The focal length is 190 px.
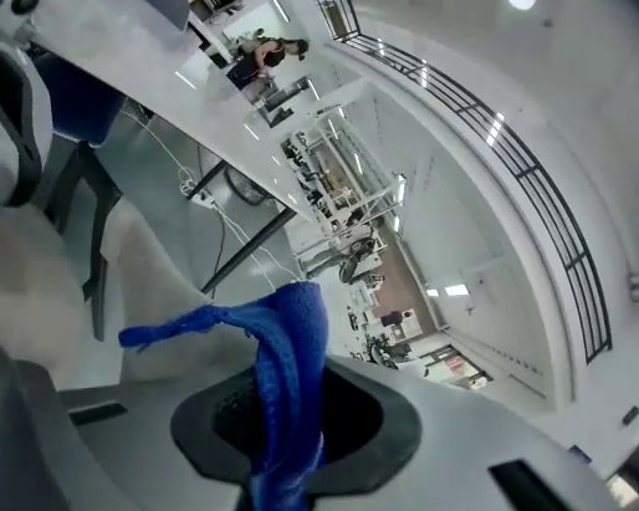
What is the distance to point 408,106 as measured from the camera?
7.271ft

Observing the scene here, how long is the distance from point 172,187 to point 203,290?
2.520 feet

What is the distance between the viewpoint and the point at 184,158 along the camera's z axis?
1.199m

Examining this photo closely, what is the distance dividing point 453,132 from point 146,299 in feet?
10.097

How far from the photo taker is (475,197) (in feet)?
6.126

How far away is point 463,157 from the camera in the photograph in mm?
1847

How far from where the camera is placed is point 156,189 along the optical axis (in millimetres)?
881

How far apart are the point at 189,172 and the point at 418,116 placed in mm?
2852

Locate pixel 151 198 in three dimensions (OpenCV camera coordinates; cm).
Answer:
(-96.4, -34.5, 82.7)

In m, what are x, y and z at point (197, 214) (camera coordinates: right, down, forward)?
(-0.847, -0.295, 1.144)

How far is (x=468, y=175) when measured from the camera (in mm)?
1812

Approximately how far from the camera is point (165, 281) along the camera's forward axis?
17.2cm

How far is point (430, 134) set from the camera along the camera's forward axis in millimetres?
2084

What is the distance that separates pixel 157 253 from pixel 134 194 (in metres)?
1.038

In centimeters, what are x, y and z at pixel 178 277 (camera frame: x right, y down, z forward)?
(-16.5, 2.5, 18.5)

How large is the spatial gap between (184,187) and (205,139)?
1.233 meters

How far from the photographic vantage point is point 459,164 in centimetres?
186.3
